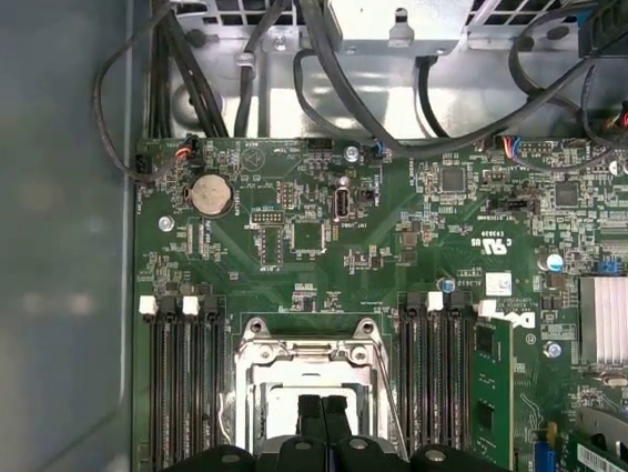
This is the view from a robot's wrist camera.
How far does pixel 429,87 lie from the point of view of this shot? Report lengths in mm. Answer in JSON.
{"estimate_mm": 244}

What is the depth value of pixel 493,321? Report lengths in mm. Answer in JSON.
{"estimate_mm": 200}

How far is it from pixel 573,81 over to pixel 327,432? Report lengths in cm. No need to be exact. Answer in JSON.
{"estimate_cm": 22}

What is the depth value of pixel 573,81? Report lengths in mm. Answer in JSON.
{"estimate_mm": 232}

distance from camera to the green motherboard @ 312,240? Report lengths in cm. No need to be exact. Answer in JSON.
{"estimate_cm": 22}

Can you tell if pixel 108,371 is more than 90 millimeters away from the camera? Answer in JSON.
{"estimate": true}

